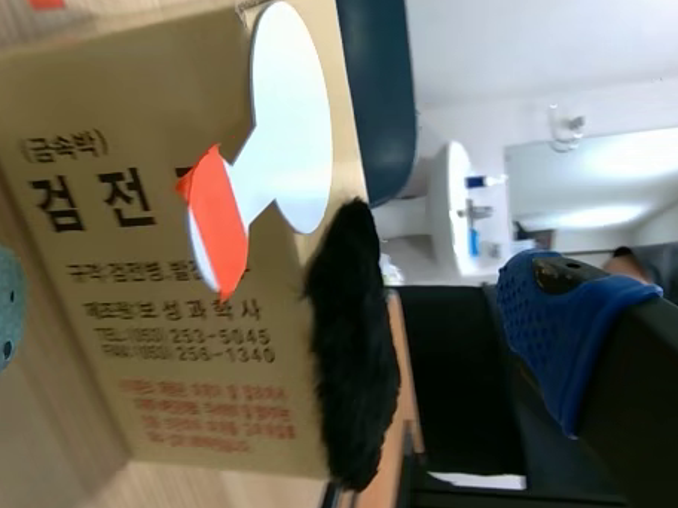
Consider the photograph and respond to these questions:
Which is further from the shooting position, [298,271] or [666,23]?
[666,23]

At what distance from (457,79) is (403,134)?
1.873 m

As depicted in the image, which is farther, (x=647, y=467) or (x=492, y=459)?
(x=492, y=459)

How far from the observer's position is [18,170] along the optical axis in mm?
192

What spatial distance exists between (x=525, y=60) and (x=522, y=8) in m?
0.380

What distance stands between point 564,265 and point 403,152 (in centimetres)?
59.9

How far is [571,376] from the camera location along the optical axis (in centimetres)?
9.5

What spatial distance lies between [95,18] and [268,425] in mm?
191

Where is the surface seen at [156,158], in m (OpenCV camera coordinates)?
(-0.056, -0.029, 0.176)

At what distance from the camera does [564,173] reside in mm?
2652

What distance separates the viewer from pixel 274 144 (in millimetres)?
165

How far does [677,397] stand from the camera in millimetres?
75

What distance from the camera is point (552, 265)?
0.101m

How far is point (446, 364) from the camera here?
3.885ft

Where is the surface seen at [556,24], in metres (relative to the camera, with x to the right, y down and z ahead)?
(0.738, -0.781, 1.990)

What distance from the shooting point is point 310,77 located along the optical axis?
7.78 inches

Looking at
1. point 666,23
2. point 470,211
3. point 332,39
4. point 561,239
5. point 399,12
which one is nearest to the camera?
point 332,39

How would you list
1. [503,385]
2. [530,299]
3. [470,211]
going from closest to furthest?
1. [530,299]
2. [503,385]
3. [470,211]

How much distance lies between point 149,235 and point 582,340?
143 millimetres

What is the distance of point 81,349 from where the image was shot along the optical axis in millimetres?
231

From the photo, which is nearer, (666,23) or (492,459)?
(492,459)

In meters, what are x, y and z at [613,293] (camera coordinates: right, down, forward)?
(0.041, 0.006, 0.088)

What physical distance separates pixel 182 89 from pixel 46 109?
0.161ft
